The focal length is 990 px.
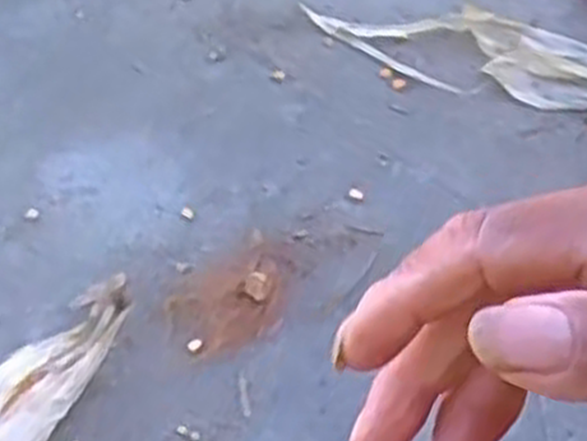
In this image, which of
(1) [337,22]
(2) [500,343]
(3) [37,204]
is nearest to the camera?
(2) [500,343]

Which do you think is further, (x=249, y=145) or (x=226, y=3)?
(x=226, y=3)

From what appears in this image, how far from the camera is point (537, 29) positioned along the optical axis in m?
0.962

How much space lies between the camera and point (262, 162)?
2.967ft

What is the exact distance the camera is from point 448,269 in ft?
0.748

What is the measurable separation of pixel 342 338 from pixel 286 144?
68.2cm

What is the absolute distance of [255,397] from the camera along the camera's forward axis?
0.771 m

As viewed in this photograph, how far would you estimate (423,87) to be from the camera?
935 millimetres

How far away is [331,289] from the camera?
0.815 metres

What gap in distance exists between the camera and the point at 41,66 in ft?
3.172

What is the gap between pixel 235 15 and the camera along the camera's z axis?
99.8 cm

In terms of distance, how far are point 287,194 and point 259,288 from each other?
0.110m

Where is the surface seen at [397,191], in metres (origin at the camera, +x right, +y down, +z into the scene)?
(0.092, -0.025, 0.869)

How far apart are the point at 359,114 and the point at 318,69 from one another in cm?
6.8

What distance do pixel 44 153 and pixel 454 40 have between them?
1.311 feet

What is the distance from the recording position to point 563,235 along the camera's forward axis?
0.218 metres

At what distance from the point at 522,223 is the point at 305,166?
0.677 m

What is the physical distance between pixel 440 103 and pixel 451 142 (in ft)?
0.152

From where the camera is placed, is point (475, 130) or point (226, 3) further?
point (226, 3)

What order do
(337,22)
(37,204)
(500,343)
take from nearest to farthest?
(500,343) → (37,204) → (337,22)

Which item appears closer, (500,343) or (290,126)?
(500,343)

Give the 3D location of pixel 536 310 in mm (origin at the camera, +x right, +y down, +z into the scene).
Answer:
(51, 19, 202)

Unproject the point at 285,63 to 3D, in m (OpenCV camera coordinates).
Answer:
(-0.008, -0.153, 0.963)
